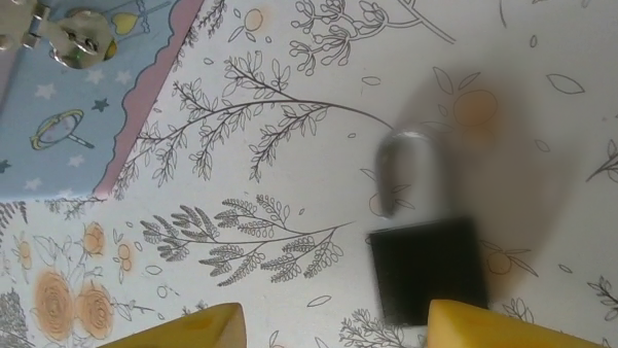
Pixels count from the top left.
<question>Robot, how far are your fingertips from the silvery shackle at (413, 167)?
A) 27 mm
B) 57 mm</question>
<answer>B)</answer>
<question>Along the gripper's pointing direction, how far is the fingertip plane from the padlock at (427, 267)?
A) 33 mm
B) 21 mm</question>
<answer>B)</answer>
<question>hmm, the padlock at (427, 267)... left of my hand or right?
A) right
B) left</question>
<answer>A)</answer>
